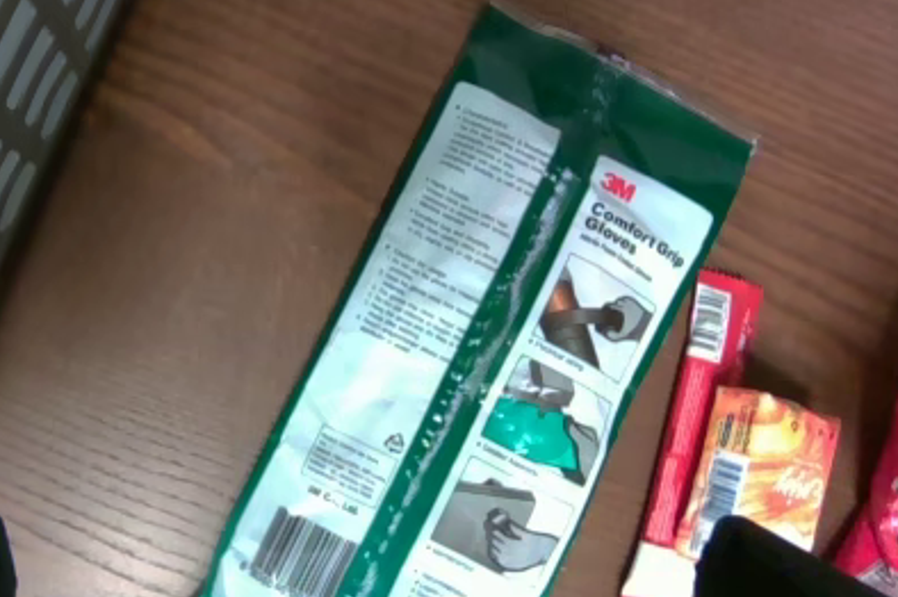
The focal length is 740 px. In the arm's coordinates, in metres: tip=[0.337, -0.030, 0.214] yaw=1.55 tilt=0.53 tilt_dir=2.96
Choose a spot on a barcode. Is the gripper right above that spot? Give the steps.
Barcode: pixel (306, 554)
Where the gripper would land: (297, 408)
Error right in the picture ≈ 0.005 m
Error up in the picture ≈ -0.059 m
Picture right, in the arm's axes = (cos(yaw), sin(yaw)) = (cos(1.55), sin(1.55)) = (0.021, 1.000)
Picture up, in the arm's axes = (-sin(yaw), cos(yaw)) = (-1.000, 0.021)
Move = error right × picture right + error up × picture up = 0.005 × (0.021, 1.000) + (-0.059) × (-1.000, 0.021) = (0.059, 0.004) m
New position = tip + move = (0.337, -0.030) + (0.059, 0.004) = (0.396, -0.026) m
Distance to move = √(0.059² + 0.004²) = 0.059 m
Lined up (within 0.02 m)? 0.059 ≥ 0.02, so no
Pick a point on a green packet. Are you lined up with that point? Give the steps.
Green packet: pixel (418, 495)
Where the gripper would land: (297, 408)
Error right in the picture ≈ 0.051 m
Error up in the picture ≈ -0.036 m
Picture right, in the arm's axes = (cos(yaw), sin(yaw)) = (cos(1.55), sin(1.55)) = (0.021, 1.000)
Picture up, in the arm's axes = (-sin(yaw), cos(yaw)) = (-1.000, 0.021)
Move = error right × picture right + error up × picture up = 0.051 × (0.021, 1.000) + (-0.036) × (-1.000, 0.021) = (0.037, 0.050) m
New position = tip + move = (0.337, -0.030) + (0.037, 0.050) = (0.374, 0.020) m
Distance to move = √(0.037² + 0.050²) = 0.062 m
Lined up (within 0.02 m)? 0.062 ≥ 0.02, so no
